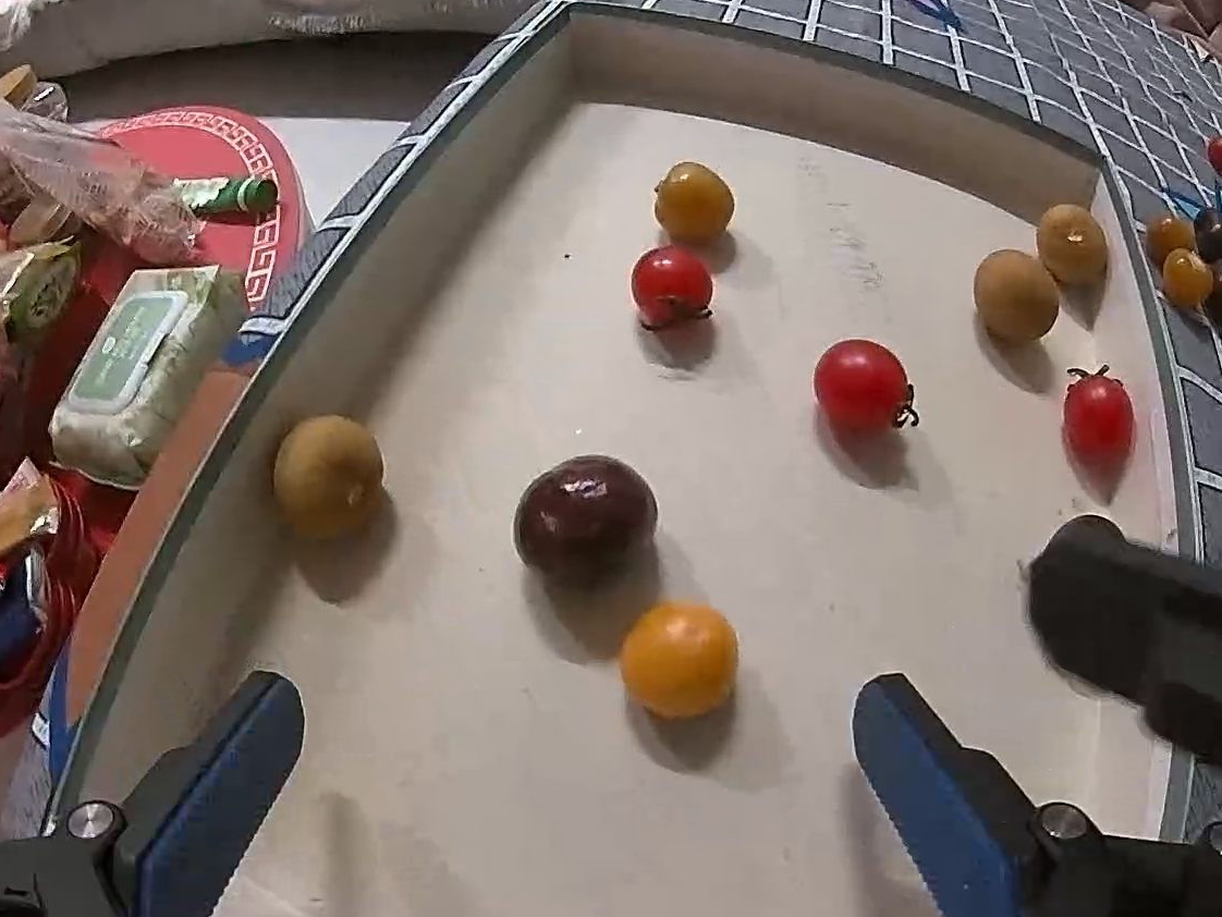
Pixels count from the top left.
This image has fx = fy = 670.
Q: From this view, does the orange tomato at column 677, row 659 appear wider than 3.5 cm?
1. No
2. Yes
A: 1.
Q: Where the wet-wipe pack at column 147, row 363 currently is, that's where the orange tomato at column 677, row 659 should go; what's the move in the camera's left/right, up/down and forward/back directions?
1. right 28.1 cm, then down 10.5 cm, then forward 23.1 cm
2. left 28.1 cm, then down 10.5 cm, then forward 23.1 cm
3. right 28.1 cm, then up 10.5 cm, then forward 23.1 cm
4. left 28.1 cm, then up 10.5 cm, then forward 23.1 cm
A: 4.
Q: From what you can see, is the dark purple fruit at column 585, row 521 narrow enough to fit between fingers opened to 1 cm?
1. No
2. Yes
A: 1.
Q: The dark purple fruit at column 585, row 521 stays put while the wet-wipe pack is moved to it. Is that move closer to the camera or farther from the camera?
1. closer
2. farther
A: 1.
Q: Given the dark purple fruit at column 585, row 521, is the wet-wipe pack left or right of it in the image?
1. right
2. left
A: 2.
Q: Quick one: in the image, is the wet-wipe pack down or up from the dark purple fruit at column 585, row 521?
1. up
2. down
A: 1.
